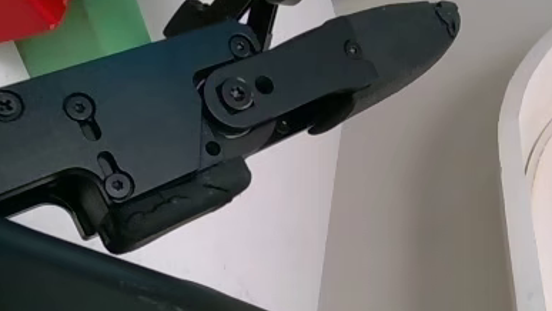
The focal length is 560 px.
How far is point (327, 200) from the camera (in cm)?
83.0
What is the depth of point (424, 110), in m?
0.896
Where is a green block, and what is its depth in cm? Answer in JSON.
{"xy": [104, 22], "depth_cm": 28.4}
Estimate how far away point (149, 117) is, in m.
0.084
